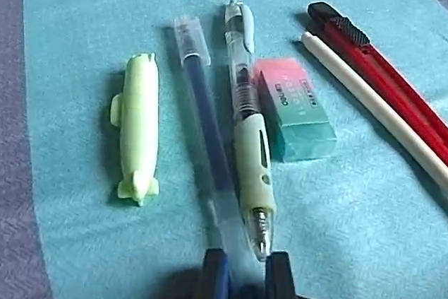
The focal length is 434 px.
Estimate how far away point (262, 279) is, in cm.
12.7
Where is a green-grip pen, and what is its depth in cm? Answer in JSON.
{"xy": [251, 147], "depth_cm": 14.5}
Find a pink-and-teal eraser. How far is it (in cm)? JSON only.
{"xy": [295, 111], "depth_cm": 15.8}
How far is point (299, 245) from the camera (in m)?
0.136
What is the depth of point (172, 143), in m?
0.154
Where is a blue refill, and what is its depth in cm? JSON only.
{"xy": [198, 97], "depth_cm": 16.9}
